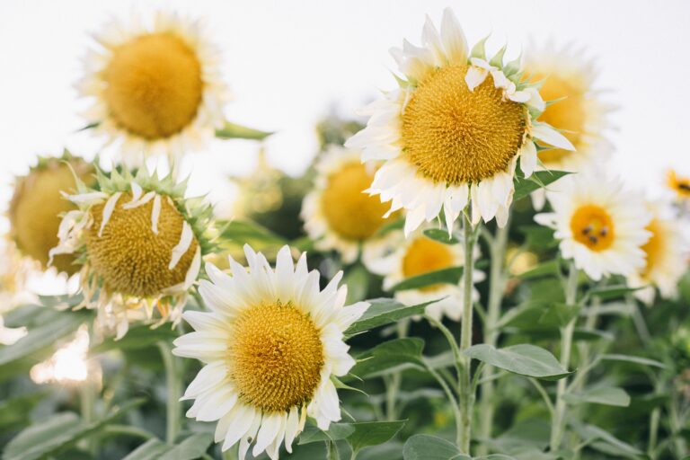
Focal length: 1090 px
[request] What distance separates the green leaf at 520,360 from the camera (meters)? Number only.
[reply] 0.780
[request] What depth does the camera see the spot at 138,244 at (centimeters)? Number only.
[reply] 90.2
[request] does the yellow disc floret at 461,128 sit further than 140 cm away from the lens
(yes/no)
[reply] No.
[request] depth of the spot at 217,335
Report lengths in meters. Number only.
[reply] 0.807
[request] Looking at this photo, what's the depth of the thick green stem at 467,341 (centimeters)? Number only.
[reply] 83.1
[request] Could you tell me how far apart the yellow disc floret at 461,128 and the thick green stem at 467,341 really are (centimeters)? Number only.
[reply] 16.3
